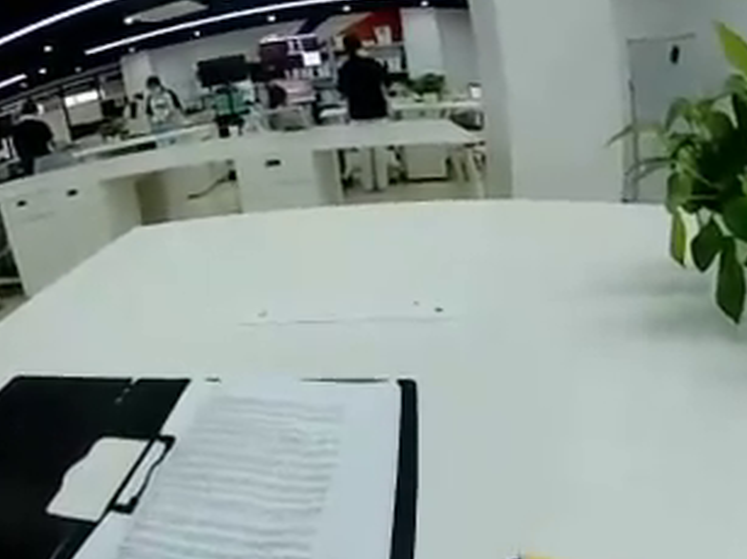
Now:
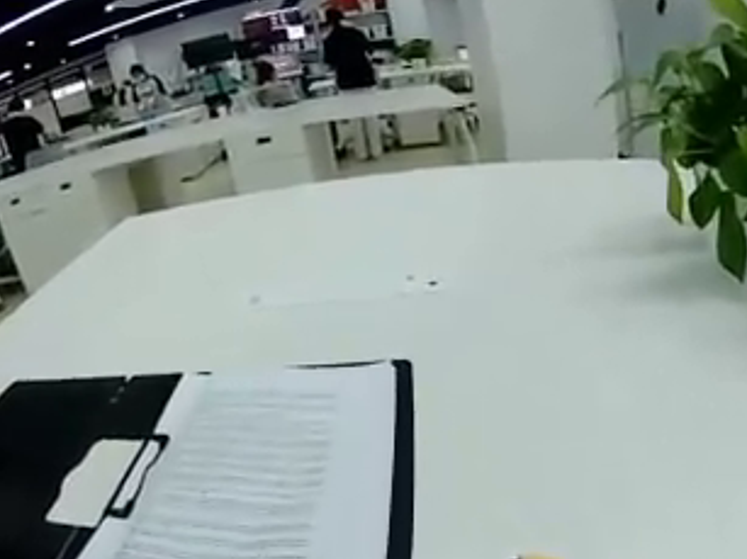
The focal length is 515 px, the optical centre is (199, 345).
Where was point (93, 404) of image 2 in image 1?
[98, 403]
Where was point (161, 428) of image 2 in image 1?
[167, 430]
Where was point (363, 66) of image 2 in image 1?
[376, 97]
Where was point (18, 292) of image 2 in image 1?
[17, 294]
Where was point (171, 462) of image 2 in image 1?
[176, 463]
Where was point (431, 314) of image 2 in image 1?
[438, 339]
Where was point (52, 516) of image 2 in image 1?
[53, 508]
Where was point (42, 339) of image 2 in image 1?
[45, 337]
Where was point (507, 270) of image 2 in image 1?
[510, 301]
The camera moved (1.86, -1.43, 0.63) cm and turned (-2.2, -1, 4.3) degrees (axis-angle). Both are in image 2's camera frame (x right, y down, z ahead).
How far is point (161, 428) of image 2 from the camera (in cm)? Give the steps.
Same point in image 1: (167, 430)
Lens distortion: small
Corrected for the turn = (167, 430) rotated by (2.2, 1, -4.3) degrees = (182, 412)
Disparity in x = 182 - 161 = 21 px
Pixels from centre = 182 - 199 = -17 px
Depth = (focal length * move right - pixels from centre * move ahead) / disparity = (515 * 1.86 - (-17) * 0.63) / 21 = (957.9 - (-10.71)) / 21 = 968.61 / 21 = 46.1 cm
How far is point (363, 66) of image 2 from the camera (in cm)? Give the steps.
Same point in image 1: (376, 97)
Lens distortion: too large to triangulate
Estimated depth ~ 389.5 cm
